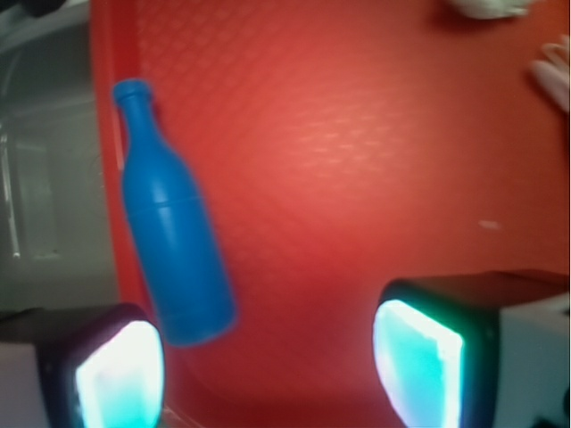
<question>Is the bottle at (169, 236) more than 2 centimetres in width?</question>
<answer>yes</answer>
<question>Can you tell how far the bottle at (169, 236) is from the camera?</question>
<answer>11.5 centimetres</answer>
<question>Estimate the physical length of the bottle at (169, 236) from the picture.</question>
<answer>11.2 centimetres</answer>
